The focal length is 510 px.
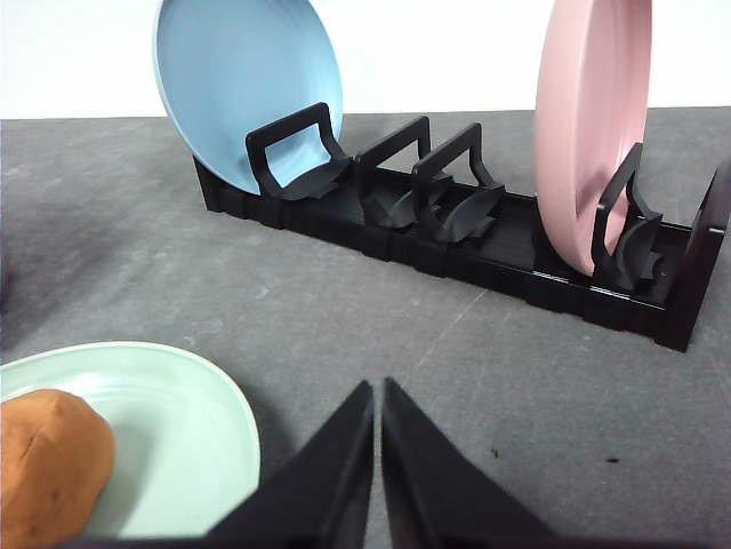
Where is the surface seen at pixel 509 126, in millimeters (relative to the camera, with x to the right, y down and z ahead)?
(164, -178, 631)

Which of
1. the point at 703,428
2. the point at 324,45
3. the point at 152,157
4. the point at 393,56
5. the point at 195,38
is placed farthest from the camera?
the point at 393,56

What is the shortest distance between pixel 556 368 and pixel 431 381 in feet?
0.23

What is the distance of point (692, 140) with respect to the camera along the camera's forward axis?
55.5 cm

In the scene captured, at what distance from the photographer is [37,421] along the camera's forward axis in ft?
0.68

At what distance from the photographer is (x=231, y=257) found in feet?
1.36

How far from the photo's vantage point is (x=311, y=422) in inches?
10.62

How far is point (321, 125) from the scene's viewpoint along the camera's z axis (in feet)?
1.62

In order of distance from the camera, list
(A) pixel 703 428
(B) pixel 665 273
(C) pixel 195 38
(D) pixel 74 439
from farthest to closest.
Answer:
(C) pixel 195 38 → (B) pixel 665 273 → (A) pixel 703 428 → (D) pixel 74 439

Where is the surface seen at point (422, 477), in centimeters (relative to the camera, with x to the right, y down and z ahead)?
(0.7, 3.2, 8.1)

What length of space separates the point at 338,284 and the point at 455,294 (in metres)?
0.08

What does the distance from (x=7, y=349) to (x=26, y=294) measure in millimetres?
65

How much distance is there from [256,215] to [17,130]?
1.716 feet

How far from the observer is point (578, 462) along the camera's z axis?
0.24 metres

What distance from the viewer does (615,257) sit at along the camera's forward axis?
331 mm

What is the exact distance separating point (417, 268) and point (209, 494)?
0.688ft

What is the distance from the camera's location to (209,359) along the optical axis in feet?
1.03

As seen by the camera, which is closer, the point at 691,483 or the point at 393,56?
the point at 691,483

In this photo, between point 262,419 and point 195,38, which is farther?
point 195,38

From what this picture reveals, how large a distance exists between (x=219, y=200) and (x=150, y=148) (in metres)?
0.23

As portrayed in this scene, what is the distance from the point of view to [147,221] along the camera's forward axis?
476mm

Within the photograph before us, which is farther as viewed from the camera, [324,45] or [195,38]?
[324,45]

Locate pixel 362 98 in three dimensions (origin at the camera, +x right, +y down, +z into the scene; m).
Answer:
(-0.017, -0.236, 0.703)
